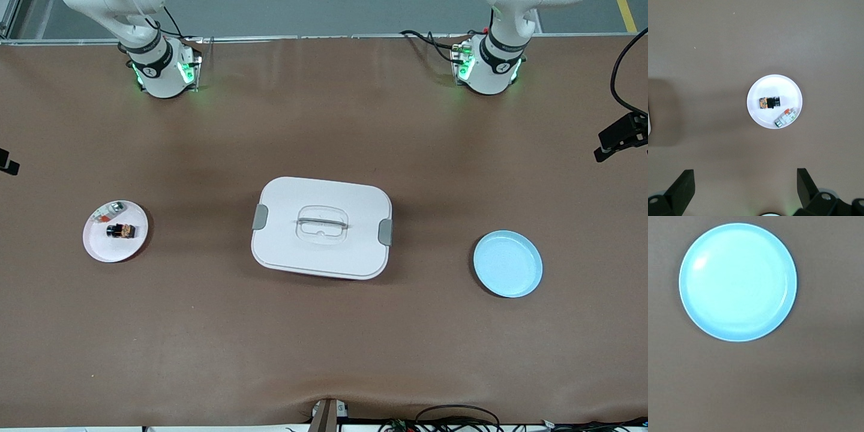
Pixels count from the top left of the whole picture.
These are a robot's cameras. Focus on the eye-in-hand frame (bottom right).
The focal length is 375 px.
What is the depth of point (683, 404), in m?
0.631
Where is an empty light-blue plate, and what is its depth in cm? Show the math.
Location: (737, 283)
Opposite edges: (679, 282), (798, 282)
Size in pixels = 798 - 679 = 119 px
Real size ≈ 18.8 cm
Distance from the camera = focal length · real size / size in pixels = 375 · 18.8 / 119 = 59.2 cm
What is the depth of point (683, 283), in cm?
58.9
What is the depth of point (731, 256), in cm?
59.5
